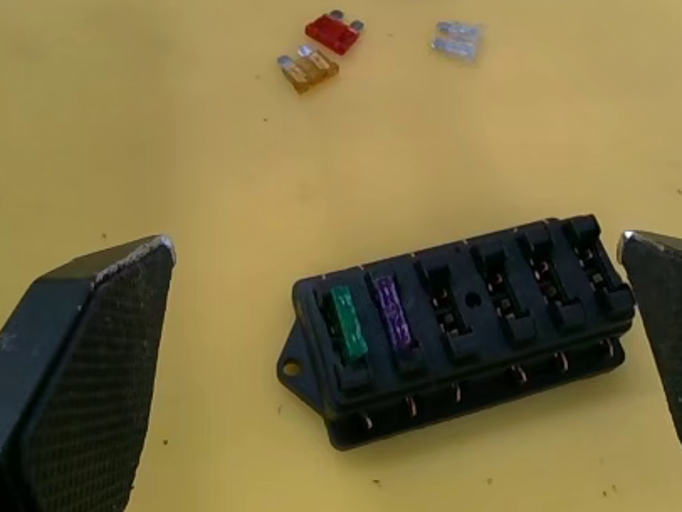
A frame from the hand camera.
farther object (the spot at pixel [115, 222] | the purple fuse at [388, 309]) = the spot at pixel [115, 222]
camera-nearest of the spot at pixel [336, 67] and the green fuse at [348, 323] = the green fuse at [348, 323]
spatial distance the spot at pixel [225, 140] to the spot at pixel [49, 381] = 17.4 cm
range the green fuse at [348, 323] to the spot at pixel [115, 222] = 9.2 cm
